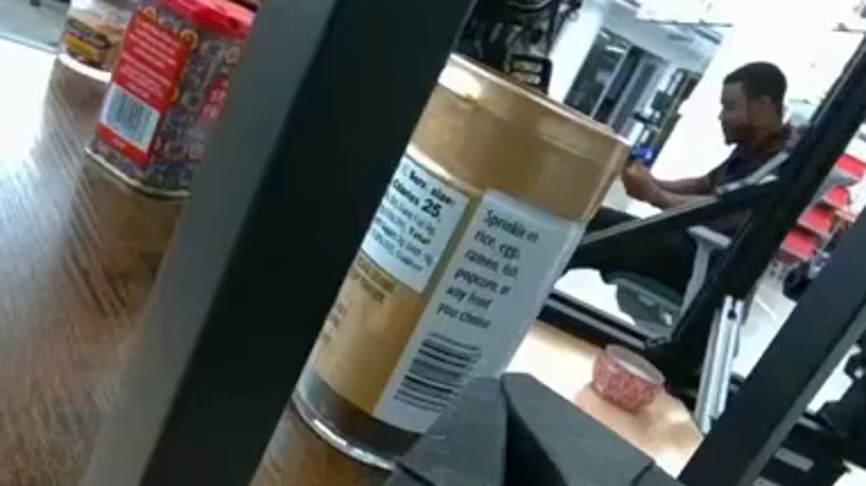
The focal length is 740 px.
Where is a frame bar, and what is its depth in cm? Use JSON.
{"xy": [349, 46], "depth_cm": 8.1}
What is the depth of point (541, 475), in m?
0.081
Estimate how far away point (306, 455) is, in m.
0.213
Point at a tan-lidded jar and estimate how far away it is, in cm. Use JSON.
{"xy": [509, 166], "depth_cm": 18.5}
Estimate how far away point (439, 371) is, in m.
0.205
